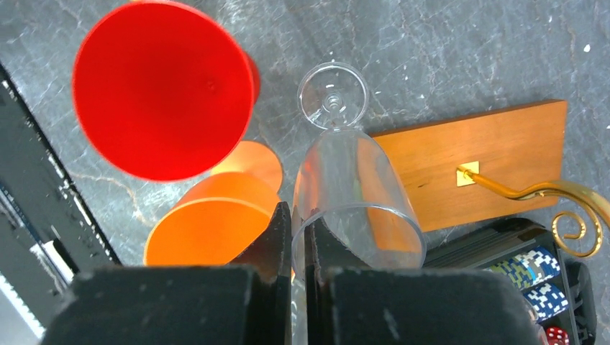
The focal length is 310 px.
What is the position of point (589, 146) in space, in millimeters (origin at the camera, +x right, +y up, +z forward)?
(330, 32, 356)

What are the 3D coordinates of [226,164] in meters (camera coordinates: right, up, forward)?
(-0.080, 0.010, 0.323)

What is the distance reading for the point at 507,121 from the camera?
31.7 centimetres

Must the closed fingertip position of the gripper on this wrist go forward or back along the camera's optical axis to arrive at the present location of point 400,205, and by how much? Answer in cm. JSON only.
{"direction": "back", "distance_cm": 2.5}

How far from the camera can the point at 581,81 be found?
33.1 centimetres

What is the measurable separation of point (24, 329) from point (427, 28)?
0.558 m

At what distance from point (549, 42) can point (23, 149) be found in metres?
0.539

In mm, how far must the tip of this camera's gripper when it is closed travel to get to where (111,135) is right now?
103

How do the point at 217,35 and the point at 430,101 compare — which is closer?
the point at 217,35

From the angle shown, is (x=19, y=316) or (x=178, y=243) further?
(x=19, y=316)

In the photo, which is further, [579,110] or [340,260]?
[579,110]

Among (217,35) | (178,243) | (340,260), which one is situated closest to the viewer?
(340,260)

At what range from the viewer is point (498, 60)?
0.317 m

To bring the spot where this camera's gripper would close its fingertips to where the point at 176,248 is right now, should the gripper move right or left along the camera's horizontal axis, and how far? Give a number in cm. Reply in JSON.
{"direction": "left", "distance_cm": 7.2}

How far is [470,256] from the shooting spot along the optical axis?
0.341 metres

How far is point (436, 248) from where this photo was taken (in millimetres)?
375

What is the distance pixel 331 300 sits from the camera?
33 millimetres

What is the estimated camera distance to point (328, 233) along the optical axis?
0.103m

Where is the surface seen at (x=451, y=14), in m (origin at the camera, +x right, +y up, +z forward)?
(0.143, 0.154, 0.299)

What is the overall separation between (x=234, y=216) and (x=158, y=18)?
4.27 inches

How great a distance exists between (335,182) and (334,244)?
4.1cm

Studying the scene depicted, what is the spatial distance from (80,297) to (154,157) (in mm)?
151

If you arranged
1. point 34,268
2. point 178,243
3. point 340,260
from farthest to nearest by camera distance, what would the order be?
point 34,268 → point 178,243 → point 340,260

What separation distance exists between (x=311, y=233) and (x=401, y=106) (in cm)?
25.8

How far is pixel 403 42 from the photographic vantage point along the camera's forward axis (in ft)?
0.996

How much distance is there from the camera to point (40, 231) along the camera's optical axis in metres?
0.330

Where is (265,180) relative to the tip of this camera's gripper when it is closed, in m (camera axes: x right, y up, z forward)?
(-0.039, 0.010, 0.183)
